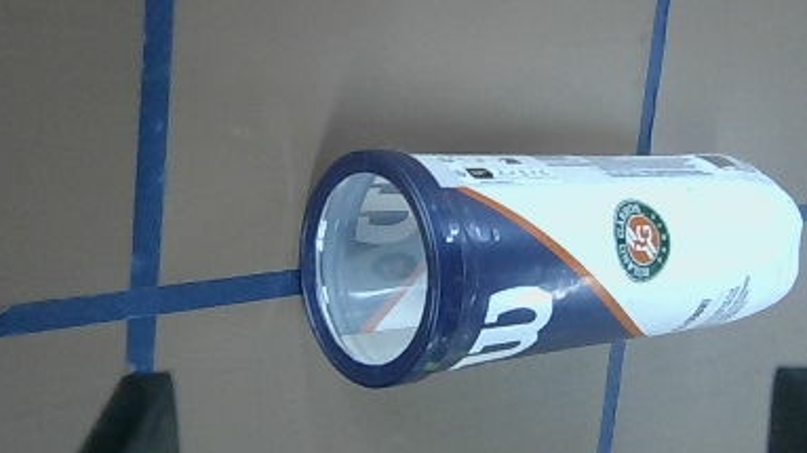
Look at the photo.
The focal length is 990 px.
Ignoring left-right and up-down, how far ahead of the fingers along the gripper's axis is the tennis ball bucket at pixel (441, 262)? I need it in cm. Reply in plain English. Along the gripper's pointing direction, the tennis ball bucket at pixel (441, 262) lies ahead of the fingertips by 13.3 cm.
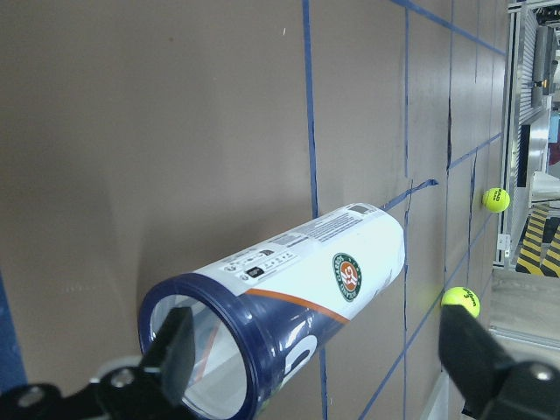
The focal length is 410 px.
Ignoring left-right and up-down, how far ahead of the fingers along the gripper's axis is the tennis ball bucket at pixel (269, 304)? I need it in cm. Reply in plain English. Along the gripper's pointing direction, the tennis ball bucket at pixel (269, 304) lies ahead of the fingertips by 3.0 cm.
